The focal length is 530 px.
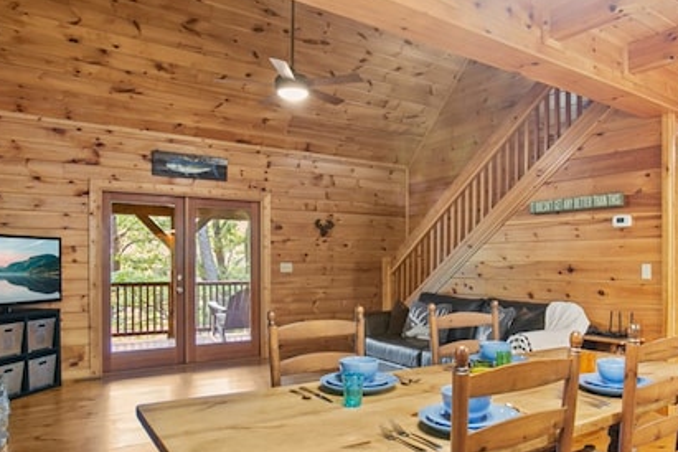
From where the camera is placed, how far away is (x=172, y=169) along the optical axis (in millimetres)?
6502

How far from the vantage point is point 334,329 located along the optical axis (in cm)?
227

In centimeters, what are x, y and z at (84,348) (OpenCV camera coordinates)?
(-267, 133, 592)

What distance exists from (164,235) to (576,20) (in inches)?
200

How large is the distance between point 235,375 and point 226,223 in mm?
1958

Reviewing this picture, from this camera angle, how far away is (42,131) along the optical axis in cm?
594

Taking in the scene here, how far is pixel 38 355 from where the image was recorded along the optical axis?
5273 mm

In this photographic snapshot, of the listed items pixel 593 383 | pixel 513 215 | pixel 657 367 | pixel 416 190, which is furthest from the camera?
pixel 416 190

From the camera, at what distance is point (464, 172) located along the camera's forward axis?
5.89m

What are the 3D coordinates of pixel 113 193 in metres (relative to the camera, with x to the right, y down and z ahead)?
(-2.44, -0.33, 6.24)

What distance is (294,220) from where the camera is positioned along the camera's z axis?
718 centimetres

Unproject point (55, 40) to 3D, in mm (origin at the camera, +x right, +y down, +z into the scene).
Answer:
(-2536, -1653, 5355)

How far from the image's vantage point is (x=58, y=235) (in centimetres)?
594

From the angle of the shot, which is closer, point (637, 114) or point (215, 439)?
point (215, 439)

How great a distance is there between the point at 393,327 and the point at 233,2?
3.63 metres

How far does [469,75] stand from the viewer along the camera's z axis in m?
6.88

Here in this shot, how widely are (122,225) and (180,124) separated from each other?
1.31 metres

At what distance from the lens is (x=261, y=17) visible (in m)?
5.62

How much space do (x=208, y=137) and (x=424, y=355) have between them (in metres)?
3.75

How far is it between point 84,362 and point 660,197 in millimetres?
5792

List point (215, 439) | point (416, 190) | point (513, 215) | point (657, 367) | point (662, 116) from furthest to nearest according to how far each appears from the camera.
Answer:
point (416, 190)
point (513, 215)
point (662, 116)
point (657, 367)
point (215, 439)

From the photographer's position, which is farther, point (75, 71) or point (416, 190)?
point (416, 190)

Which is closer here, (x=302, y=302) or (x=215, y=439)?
(x=215, y=439)
